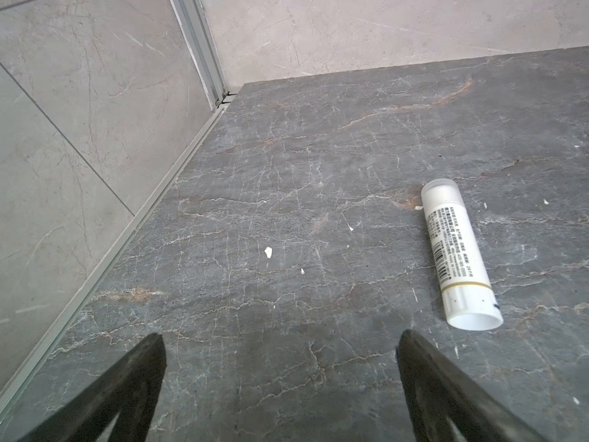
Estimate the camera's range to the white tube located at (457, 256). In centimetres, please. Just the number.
15.7
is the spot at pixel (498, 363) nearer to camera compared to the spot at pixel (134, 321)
yep
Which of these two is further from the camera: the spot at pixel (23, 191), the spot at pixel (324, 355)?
spot at pixel (23, 191)
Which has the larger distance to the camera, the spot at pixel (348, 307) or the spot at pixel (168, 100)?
spot at pixel (168, 100)
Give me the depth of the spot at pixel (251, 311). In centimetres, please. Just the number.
18.0
